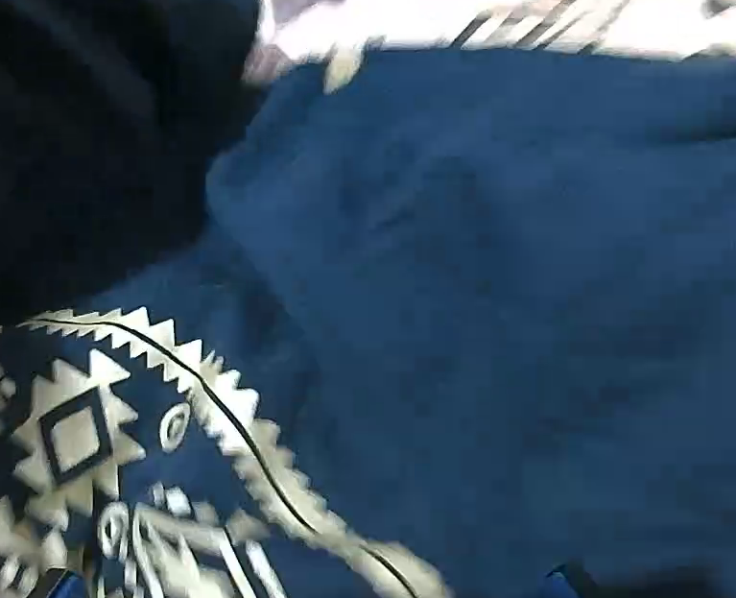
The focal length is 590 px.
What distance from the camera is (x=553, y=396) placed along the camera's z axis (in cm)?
13.7

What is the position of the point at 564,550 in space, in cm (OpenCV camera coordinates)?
(4.5, 5.3, 11.6)

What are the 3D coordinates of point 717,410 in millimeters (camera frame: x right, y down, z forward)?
(81, 22, 117)

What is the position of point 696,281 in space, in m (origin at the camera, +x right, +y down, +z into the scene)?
(0.082, -0.007, 0.131)

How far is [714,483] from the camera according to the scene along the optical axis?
11.0cm

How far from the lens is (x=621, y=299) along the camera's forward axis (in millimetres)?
138

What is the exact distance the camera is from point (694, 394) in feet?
0.40

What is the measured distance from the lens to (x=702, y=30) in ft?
0.63

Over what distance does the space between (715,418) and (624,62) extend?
128 mm

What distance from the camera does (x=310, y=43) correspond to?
1.142 ft

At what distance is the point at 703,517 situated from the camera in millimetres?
108

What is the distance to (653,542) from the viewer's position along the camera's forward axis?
0.11 metres

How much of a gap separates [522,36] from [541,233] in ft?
0.42

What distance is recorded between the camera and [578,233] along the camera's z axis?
150mm
